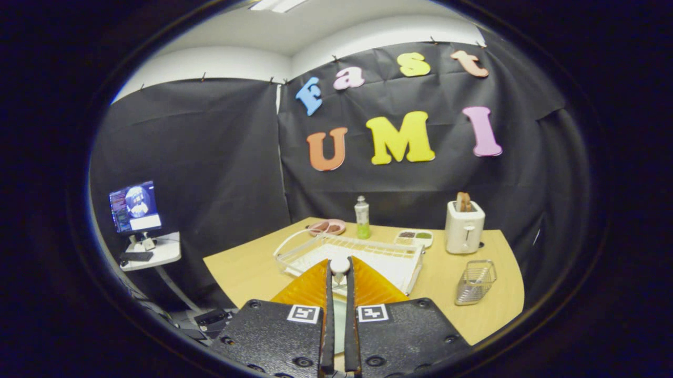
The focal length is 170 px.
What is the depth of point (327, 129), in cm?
104.5
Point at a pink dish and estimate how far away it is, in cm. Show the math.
Position in the image: (326, 227)
Edge pixels: (306, 228), (345, 226)
Apparent size = √((345 - 306)² + (228 - 226)²) = 39 px
True size ≈ 20.3 cm
Depth = focal length × true size / apparent size = 170 × 20.3 / 39 = 88.5 cm
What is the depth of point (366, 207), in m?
0.720
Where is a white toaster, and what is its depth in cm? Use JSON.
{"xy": [464, 227], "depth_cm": 43.5}
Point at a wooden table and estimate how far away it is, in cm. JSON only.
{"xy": [247, 273], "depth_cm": 43.6}
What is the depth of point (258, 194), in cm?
107.7
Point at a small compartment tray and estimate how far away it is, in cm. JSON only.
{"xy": [415, 237], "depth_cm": 67.7}
